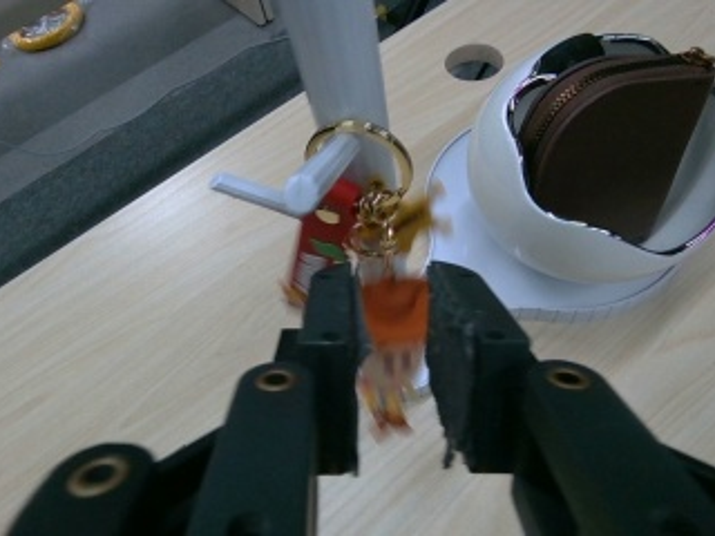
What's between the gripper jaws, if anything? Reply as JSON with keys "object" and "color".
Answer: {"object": "dangling charm", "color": "orange"}
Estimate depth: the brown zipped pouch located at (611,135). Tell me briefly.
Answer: Around 22.5 cm.
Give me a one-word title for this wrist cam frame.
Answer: Keychain
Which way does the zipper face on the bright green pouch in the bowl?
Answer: The pouch in the bowl is dark brown, not bright green, and its zipper runs along the curved upper-left edge.
